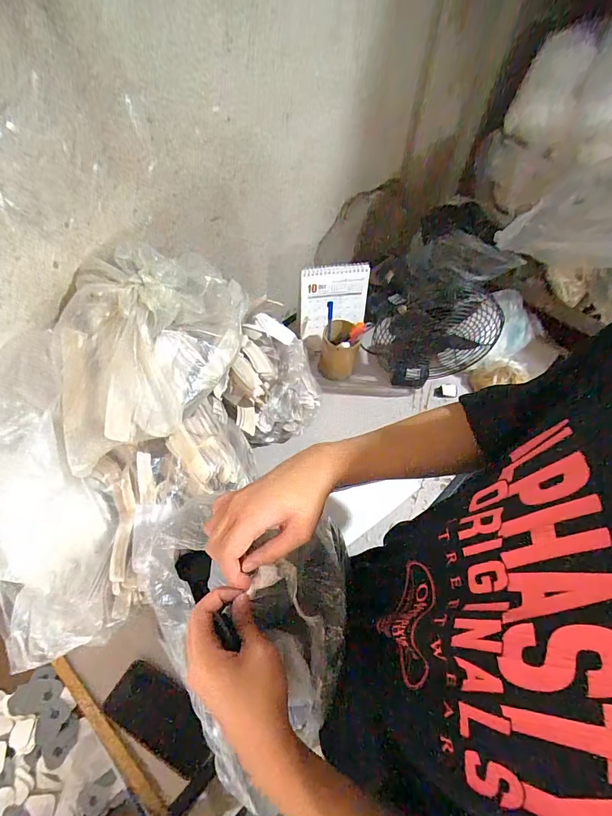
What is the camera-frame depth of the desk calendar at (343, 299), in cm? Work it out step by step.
Edge pixels: (320, 266), (320, 337)
Physical size across the line of sight ≈ 15.0 cm
Size in pixels = 337 - 266 = 71 px
Focal length ≈ 390 px
Distance = focal length · physical size / size in pixels = 390 · 15.0 / 71 = 82.4 cm
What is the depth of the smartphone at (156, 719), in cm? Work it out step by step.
Edge pixels: (118, 680), (210, 755)
Physical size across the line of sight ≈ 16.7 cm
Size in pixels = √((210 - 118)² + (755 - 680)²) = 119 px
Distance = focal length · physical size / size in pixels = 390 · 16.7 / 119 = 54.7 cm
